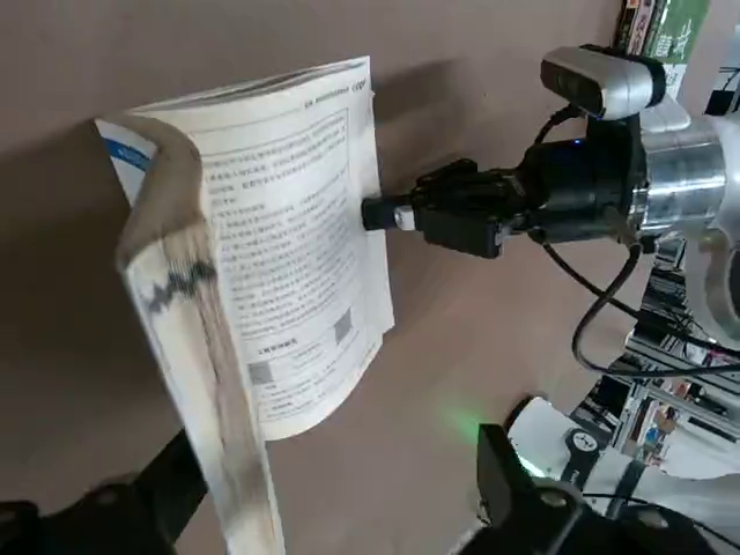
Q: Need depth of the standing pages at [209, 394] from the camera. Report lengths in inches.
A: ~4.2 inches
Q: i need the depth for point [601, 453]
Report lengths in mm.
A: ~732 millimeters
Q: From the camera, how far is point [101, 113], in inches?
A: ~8.2 inches
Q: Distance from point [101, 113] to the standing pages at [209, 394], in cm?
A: ~17.0 centimeters
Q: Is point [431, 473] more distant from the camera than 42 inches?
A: nope
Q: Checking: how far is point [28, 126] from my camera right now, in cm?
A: ~19.0 centimeters
